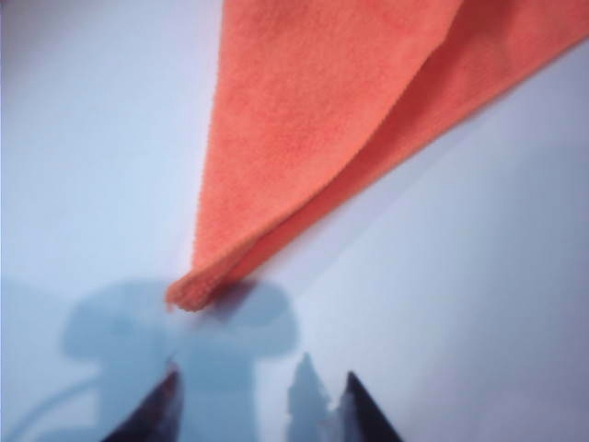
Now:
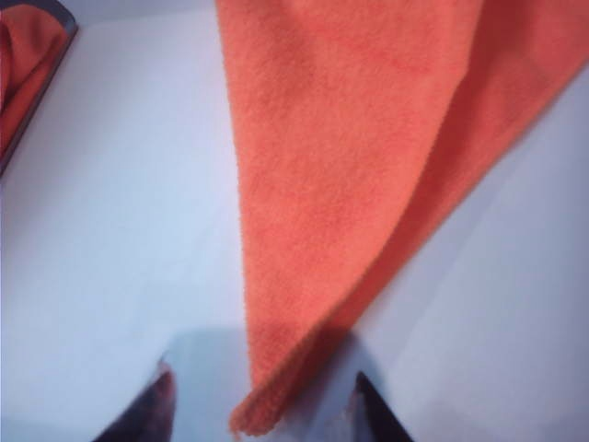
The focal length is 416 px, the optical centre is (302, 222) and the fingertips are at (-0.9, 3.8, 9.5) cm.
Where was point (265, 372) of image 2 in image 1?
[206, 260]
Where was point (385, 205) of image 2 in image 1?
[344, 143]
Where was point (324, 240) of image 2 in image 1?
[283, 162]
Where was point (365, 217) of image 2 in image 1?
[324, 150]
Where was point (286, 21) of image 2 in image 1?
out of view
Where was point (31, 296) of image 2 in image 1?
out of view
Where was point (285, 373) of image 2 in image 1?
[224, 262]
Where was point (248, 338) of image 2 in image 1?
[195, 231]
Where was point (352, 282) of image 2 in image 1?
[299, 202]
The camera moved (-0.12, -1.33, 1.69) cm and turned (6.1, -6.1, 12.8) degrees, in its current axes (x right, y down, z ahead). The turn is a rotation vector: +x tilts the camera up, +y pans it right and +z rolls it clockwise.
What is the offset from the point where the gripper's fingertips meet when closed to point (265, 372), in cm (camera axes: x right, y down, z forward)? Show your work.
In image 1: (206, 260)
Lens distortion: small
With the camera's turn undone = (206, 260) rotated by (-6.1, 6.1, -12.8) degrees = (266, 319)
Parallax in y = 319 - 372 = -53 px
Pixels from centre = 319 - 222 = 97 px
Depth = (focal length * move down - pixels from centre * move ahead) / parallax = (416 * (-1.33) - 97 * 1.69) / (-53) = (-553.28 - 163.93) / (-53) = -717.21 / (-53) = 13.5 cm
Right of the camera = (x - centre x) * depth / focal length = (265 - 302) * 13.5 / 416 = -1.2 cm
Down from the camera = (y - centre y) * depth / focal length = (372 - 222) * 13.5 / 416 = 4.9 cm
Offset = (right, down, depth) - fingertips = (-1.2, 4.9, 13.5) - (-0.9, 3.8, 9.5) = (-0.3, 1.1, 4.0) cm
Is that point where the fingertips would close? no
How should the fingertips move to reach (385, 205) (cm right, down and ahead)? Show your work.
In image 1: (344, 143)
Lens distortion: small
With the camera's turn undone = (344, 143) rotated by (-6.1, 6.1, -12.8) degrees = (374, 175)
Parallax in y = 175 - 205 = -30 px
Pixels from centre = 175 - 222 = -47 px
Depth = (focal length * move down - pixels from centre * move ahead) / parallax = (416 * (-1.33) - (-47) * 1.69) / (-30) = (-553.28 - (-79.43)) / (-30) = -473.85 / (-30) = 15.8 cm
Right of the camera = (x - centre x) * depth / focal length = (385 - 302) * 15.8 / 416 = 3.2 cm
Down from the camera = (y - centre y) * depth / focal length = (205 - 222) * 15.8 / 416 = -0.6 cm
Offset = (right, down, depth) - fingertips = (3.2, -0.6, 15.8) - (-0.9, 3.8, 9.5) = (4.1, -4.4, 6.3) cm
Is that point where the fingertips would close? no
